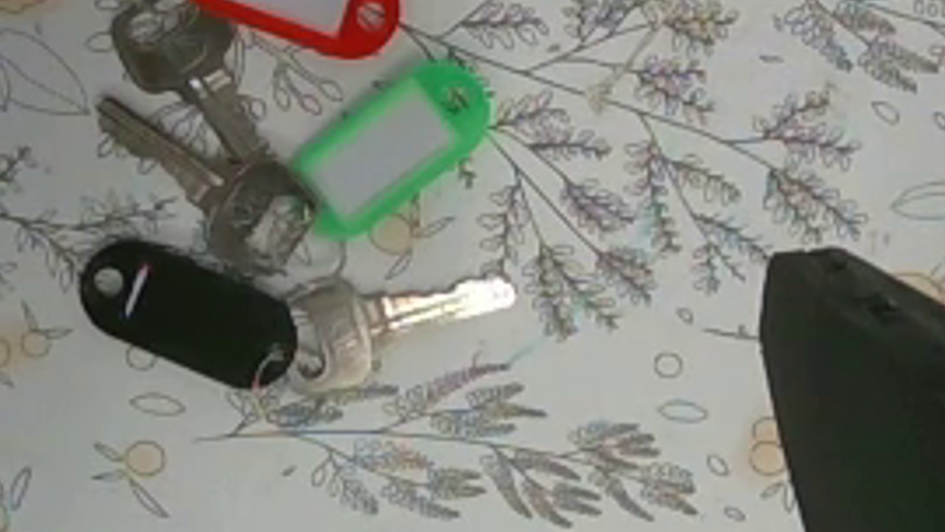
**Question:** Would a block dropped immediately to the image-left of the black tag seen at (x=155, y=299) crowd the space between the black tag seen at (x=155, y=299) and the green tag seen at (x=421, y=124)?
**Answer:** No

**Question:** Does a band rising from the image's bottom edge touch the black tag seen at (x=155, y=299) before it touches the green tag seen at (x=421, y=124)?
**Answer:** Yes

